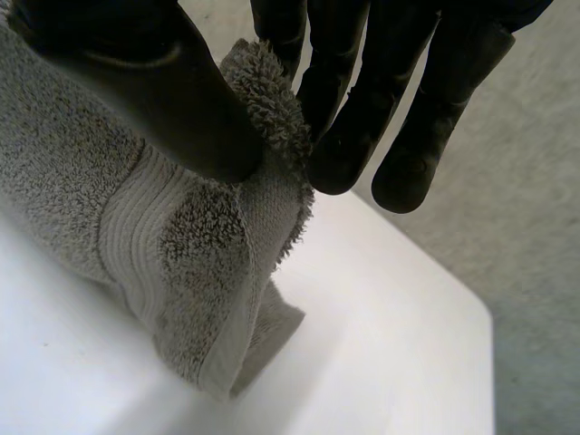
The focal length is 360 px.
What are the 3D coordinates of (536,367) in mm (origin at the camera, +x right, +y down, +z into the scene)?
(477, 293, 676)

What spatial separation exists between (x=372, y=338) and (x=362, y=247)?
0.196 meters

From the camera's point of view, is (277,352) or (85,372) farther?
(277,352)

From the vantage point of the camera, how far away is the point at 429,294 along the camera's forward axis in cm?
60.0

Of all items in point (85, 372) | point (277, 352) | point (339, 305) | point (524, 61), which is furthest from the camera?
point (524, 61)

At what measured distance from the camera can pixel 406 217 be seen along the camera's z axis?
0.720 metres

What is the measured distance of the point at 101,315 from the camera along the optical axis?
277 mm

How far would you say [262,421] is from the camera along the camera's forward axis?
11.26 inches

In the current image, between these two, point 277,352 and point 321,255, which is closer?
point 277,352

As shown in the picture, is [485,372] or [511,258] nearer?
[485,372]

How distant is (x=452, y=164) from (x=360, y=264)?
273 mm

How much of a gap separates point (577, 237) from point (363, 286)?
1.284 ft

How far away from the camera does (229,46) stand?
0.808m

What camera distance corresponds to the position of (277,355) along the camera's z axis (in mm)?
340

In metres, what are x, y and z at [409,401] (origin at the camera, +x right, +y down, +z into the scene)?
(0.134, 0.205, 0.387)

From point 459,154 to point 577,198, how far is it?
194mm

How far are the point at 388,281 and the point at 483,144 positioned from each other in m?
0.300

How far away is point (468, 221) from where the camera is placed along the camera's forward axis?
0.666 meters

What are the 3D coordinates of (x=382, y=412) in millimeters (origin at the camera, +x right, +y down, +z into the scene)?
(97, 199, 356)

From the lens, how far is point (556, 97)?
55.6 centimetres

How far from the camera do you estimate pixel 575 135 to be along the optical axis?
55.8 centimetres

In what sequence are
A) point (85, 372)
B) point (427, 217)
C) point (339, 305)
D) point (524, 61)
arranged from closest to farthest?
point (85, 372), point (339, 305), point (524, 61), point (427, 217)

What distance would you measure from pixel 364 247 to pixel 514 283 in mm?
303
